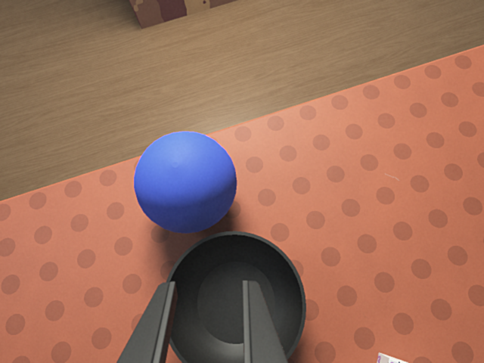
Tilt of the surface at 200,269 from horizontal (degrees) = 41 deg
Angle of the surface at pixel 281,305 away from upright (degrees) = 52 deg
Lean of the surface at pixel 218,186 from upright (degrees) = 40 deg
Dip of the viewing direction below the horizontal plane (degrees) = 72 deg
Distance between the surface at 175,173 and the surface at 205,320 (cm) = 10.7 centimetres
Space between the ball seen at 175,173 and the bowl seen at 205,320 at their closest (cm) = 0.6 centimetres
